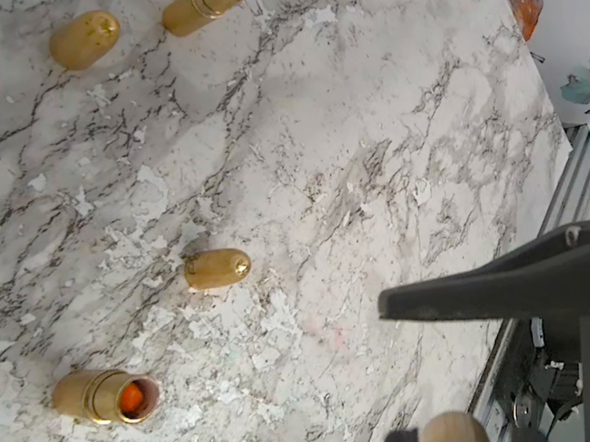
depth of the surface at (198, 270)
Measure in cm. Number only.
32
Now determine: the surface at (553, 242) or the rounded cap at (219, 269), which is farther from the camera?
rounded cap at (219, 269)
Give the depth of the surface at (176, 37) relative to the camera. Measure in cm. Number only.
33
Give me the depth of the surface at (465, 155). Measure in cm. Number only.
50
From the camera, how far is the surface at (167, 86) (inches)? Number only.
13
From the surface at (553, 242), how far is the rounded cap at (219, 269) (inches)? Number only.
8
